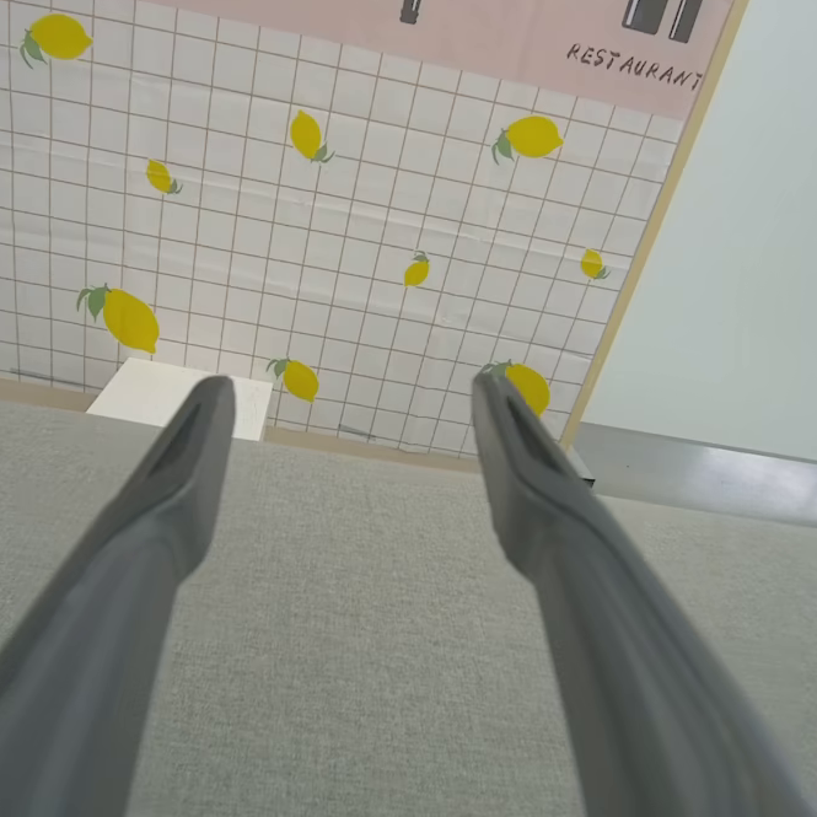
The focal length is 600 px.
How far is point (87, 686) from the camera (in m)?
0.058
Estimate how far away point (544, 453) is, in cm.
8.5
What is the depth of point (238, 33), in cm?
70.2
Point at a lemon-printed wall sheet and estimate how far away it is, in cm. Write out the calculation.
Position in the image: (64, 179)
Endpoints: (125, 359), (189, 11)
Apparent size = sqrt((189 - 125)^2 + (359 - 11)^2) = 354 px
Actual size ≈ 47.0 cm
Distance = focal length * actual size / apparent size = 600 * 47.0 / 354 = 79.7 cm
